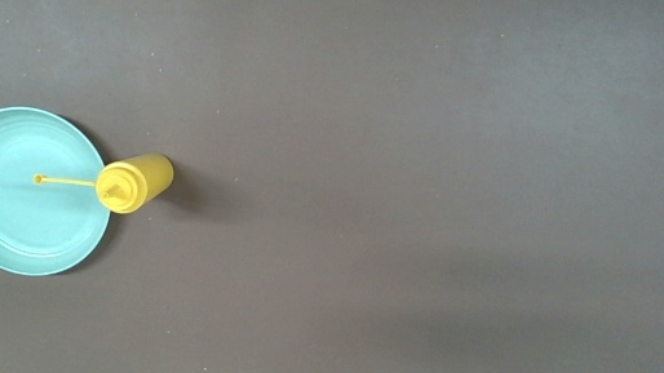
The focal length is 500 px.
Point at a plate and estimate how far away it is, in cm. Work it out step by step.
Position in the image: (32, 229)
Endpoints: (14, 107), (36, 276)
Span in the image = √((36 − 14)² + (276 − 107)²) = 170 px
Actual span ≈ 20.0 cm
Distance from the camera = focal length × actual span ÷ span in the image = 500 × 20.0 ÷ 170 = 58.8 cm
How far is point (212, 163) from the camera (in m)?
0.59
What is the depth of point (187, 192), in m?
0.60
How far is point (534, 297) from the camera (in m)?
0.61
